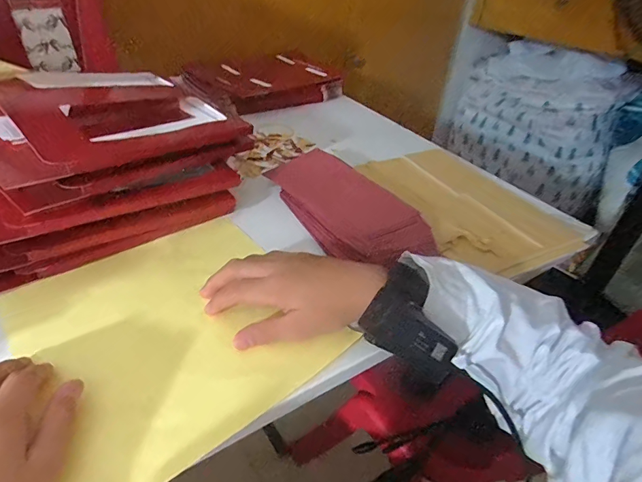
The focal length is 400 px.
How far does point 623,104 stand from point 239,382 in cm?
129.7

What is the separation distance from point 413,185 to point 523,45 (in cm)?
100.4

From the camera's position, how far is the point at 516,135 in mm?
1247

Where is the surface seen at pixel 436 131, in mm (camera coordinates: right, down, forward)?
(449, -425, 1549)

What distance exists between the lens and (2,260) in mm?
332

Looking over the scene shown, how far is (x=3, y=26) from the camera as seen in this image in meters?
0.547

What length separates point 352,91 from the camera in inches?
60.39

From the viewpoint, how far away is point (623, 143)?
1.143 meters

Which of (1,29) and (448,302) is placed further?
(1,29)

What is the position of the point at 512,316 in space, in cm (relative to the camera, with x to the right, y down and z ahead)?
(15.4, 6.1, 32.1)

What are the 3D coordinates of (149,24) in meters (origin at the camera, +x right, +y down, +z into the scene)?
(-0.356, -0.449, 0.830)

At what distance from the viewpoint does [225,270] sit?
33.5cm

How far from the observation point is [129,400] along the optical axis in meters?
0.272

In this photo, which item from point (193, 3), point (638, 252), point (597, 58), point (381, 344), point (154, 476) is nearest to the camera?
point (154, 476)

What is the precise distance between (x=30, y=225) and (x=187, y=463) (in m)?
0.231

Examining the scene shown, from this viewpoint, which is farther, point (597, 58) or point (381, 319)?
point (597, 58)

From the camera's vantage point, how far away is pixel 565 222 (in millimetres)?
489

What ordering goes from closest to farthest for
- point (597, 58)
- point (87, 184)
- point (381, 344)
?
point (381, 344)
point (87, 184)
point (597, 58)

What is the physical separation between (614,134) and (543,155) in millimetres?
181

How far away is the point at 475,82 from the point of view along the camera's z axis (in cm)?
133.5

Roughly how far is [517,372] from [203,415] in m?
0.229

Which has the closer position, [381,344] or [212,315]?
[381,344]

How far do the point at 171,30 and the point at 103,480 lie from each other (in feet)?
2.857
